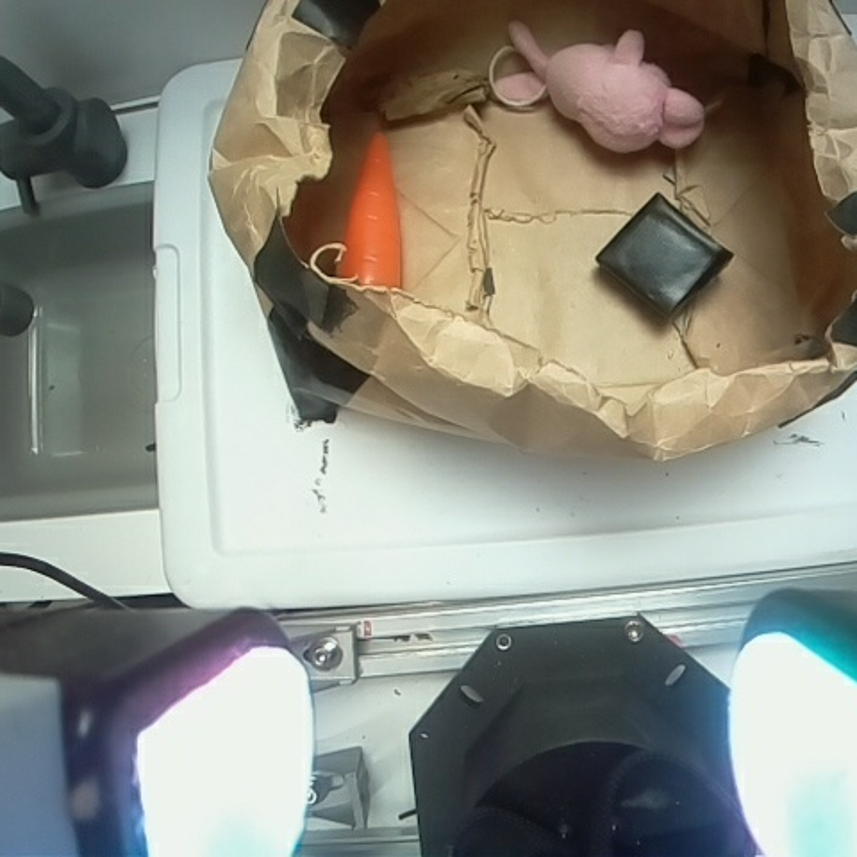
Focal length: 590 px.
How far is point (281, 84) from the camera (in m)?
0.208
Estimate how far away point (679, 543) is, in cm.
28.7
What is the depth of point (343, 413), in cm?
29.9
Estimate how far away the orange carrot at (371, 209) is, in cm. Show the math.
True span ≈ 2.4 cm
Edges: (349, 209), (399, 209)
Apparent span = 399 − 349 = 50 px
Distance from the camera = focal length × true span / apparent span = 590 × 2.4 / 50 = 28.3 cm
